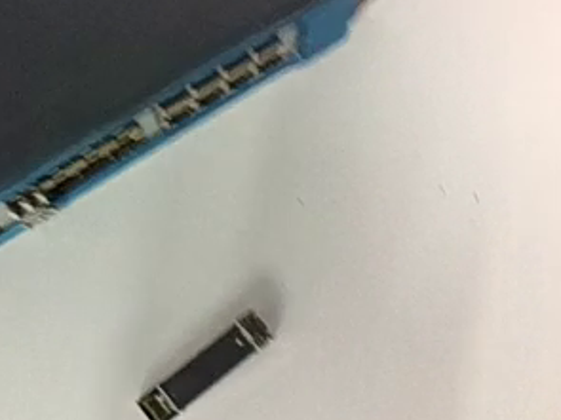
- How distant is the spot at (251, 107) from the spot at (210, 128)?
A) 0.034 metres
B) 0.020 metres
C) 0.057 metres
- B
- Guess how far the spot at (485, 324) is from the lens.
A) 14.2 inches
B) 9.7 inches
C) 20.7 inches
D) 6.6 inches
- B
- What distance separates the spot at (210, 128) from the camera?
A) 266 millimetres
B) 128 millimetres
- A
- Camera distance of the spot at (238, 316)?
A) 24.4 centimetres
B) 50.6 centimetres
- A
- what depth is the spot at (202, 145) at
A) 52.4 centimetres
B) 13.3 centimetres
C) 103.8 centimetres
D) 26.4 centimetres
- D
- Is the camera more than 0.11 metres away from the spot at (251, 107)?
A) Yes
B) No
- A
